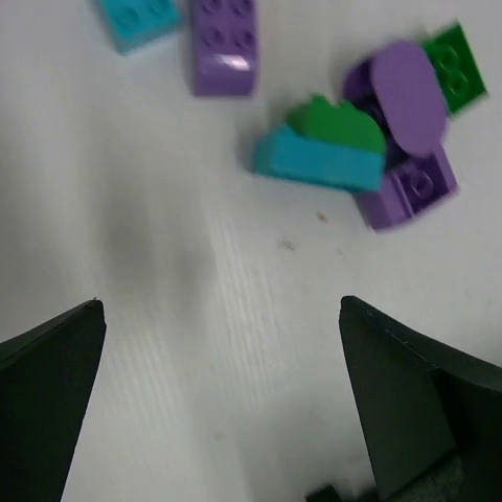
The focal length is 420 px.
Suppose a camera move to centre the purple brick @ column 393, row 86 is too large. Which side of centre will the purple brick @ column 393, row 86 end up on, left or right?
Left.
Starting at the purple brick @ column 393, row 86 in the picture, which direction, right or left, leads horizontally to the purple lego @ column 224, row 23?
Left.
If this photo were rotated 90 degrees clockwise, would the small green plastic studded brick @ column 449, row 51 be above or below the purple lego @ column 224, row 23?
Below.
